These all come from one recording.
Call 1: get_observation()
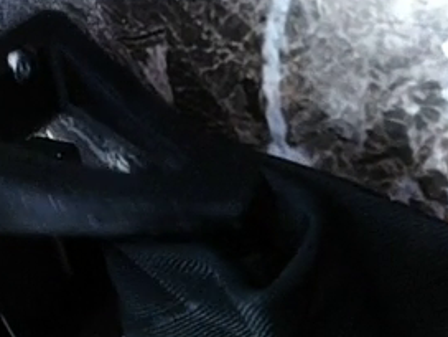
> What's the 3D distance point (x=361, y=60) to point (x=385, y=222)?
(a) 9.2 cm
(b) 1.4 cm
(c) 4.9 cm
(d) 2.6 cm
d
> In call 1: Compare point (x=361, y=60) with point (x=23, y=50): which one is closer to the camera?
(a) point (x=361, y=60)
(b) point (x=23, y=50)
a
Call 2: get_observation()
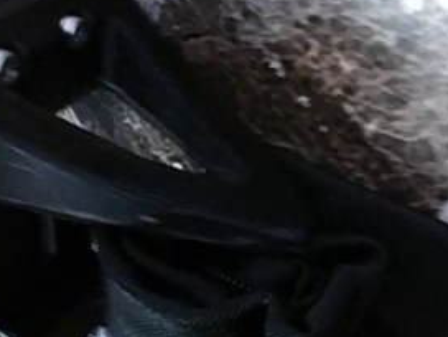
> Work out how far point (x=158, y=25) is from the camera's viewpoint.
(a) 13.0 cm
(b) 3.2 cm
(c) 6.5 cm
a
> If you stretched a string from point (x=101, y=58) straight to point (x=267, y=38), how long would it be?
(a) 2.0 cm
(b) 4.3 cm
b
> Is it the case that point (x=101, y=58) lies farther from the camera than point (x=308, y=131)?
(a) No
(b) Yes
b
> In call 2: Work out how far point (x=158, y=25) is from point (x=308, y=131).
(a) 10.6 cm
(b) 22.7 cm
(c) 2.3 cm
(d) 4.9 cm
d
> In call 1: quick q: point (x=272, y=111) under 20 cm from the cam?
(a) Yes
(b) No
a
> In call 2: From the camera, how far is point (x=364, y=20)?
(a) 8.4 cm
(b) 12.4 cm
a
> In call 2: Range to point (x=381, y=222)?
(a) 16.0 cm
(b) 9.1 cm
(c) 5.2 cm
b
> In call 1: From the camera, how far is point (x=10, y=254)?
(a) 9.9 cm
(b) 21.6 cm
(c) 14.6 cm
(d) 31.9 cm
c
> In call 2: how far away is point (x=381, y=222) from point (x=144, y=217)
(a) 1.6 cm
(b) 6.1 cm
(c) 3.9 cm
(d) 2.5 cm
c
